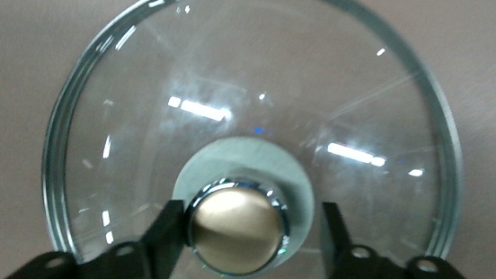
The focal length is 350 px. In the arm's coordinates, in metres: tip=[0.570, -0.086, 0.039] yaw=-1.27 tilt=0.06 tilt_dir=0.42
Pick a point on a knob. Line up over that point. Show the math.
Knob: at (236, 228)
Spot straight below the gripper: (253, 230)
Gap right in the image ≈ -0.006 m
Gap up in the image ≈ 0.009 m
Image right, in the arm's axes = (cos(yaw), sin(yaw)) = (cos(-1.27), sin(-1.27)) = (0.296, -0.955)
Image up, in the arm's axes = (-sin(yaw), cos(yaw)) = (0.955, 0.296)
Move = gap right × image right + gap up × image up = -0.006 × (0.296, -0.955) + 0.009 × (0.955, 0.296) = (0.007, 0.008) m
Target = tip + move = (0.570, -0.086) + (0.007, 0.008) = (0.577, -0.078) m
Length of the move = √(0.007² + 0.008²) = 0.011 m
Already lined up (within 0.02 m)? 0.011 < 0.02, so yes
